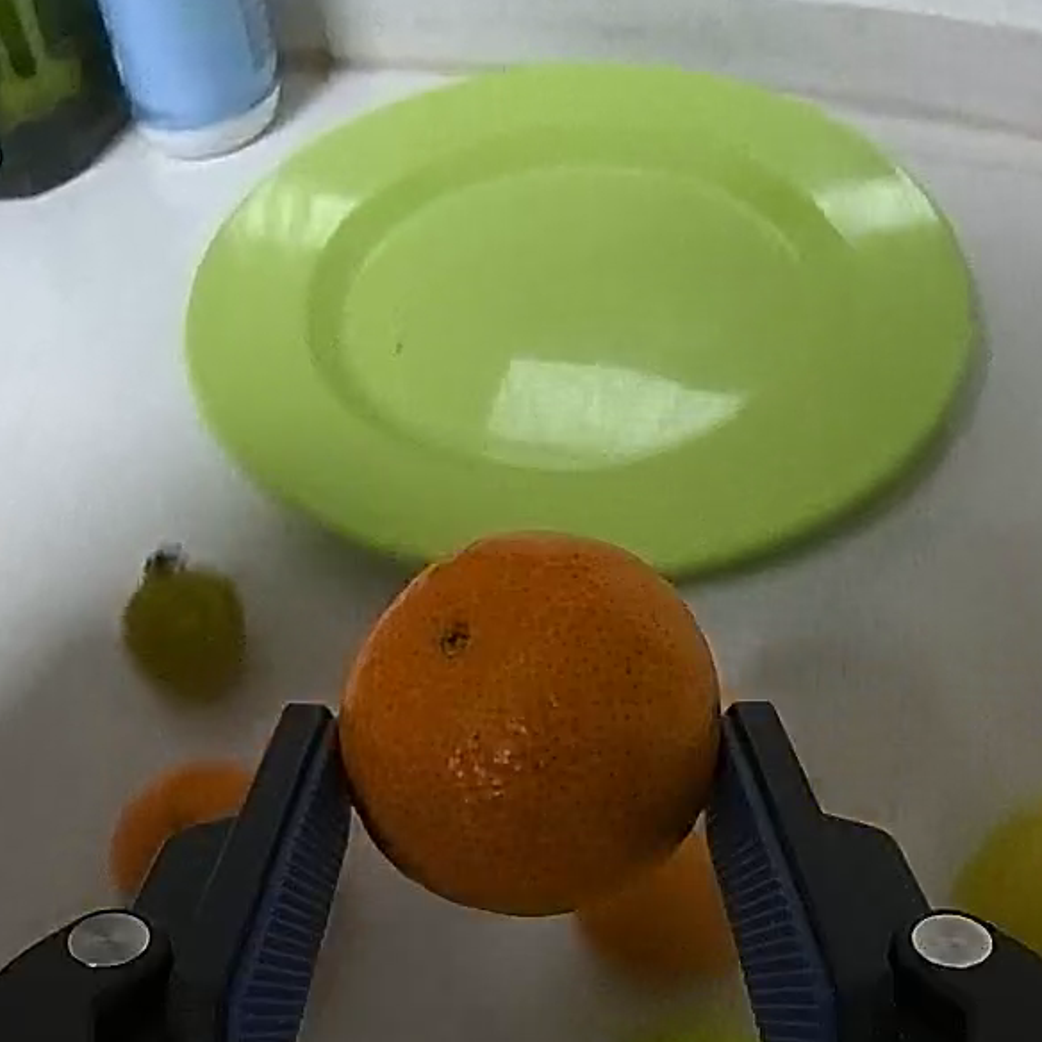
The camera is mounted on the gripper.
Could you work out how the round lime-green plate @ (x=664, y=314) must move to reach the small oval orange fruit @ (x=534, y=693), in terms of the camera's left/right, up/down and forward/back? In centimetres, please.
left 3.9; down 5.9; back 20.6
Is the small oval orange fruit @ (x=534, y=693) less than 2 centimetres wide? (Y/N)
N
